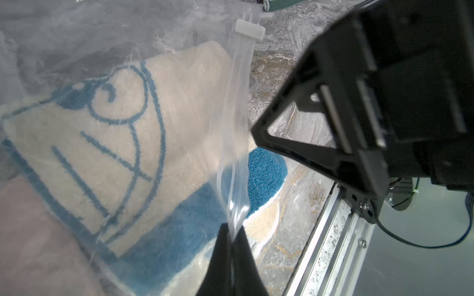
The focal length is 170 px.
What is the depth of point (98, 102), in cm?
17.0
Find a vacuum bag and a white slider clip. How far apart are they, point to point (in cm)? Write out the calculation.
Vacuum bag: pixel (76, 38), depth ≈ 18.0 cm
White slider clip: pixel (250, 30), depth ≈ 25.2 cm
Difference across the image ≈ 20.2 cm
Depth difference = 25.2 − 18.0 = 7.2 cm
Total distance = √(difference across the image² + depth difference²) = √(20.2² + 7.2²) = 21.4 cm
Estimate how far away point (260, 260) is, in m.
0.20
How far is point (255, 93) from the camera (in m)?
0.23
